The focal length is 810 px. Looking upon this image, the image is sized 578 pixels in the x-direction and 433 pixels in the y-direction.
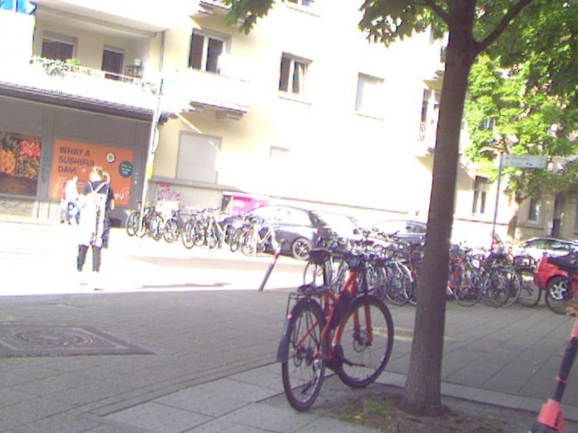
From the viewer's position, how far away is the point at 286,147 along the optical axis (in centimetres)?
3036

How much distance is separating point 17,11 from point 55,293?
15.8 m

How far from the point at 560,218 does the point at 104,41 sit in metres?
26.6

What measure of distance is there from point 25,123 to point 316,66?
1184cm

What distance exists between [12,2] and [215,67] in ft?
25.6

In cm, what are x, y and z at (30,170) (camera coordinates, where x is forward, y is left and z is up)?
(2393, 774, 133)

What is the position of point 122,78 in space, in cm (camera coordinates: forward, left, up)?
(2734, 571, 451)

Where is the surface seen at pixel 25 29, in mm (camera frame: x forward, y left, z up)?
(23682, 7808, 5345)

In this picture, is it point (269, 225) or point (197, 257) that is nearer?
point (197, 257)

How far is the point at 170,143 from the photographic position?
89.0 feet

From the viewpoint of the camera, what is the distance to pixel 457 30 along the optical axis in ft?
16.8

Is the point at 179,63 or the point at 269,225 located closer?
the point at 269,225

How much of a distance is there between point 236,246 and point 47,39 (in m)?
9.22

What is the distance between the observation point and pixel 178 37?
27.0 m

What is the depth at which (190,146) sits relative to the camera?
27.6 meters

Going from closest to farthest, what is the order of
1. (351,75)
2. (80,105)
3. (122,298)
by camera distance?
(122,298) < (80,105) < (351,75)

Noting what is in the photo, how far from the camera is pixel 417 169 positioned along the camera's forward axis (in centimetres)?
3506

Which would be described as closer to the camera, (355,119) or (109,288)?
(109,288)

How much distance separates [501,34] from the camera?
5226 mm

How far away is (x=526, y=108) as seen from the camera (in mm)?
31471

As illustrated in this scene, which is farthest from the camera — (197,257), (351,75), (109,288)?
(351,75)

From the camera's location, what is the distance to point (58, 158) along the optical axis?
2451 centimetres

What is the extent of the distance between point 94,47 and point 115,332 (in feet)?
67.0
